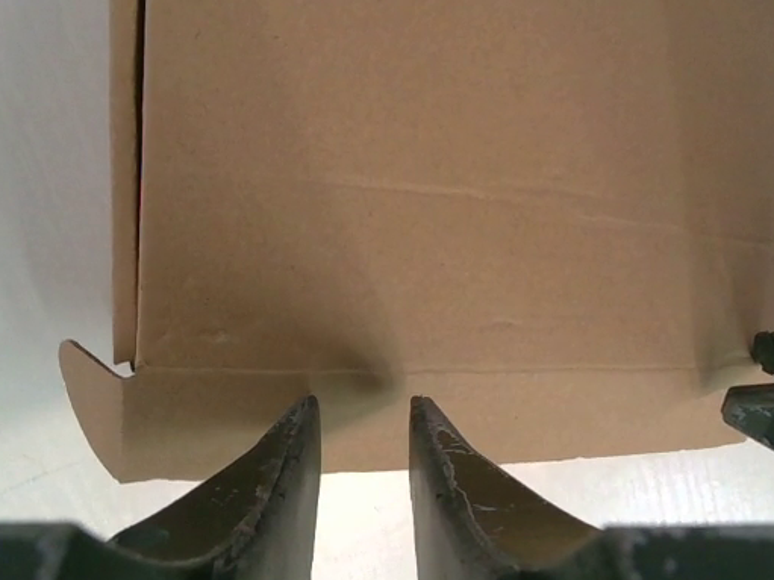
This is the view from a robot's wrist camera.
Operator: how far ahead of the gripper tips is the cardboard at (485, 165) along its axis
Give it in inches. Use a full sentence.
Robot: The remaining forward travel before the fingers are even with the cardboard is 2.0 in.
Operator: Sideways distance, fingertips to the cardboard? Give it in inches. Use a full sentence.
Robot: The TCP must translate sideways to align with the cardboard, by 1.2 in to the right.
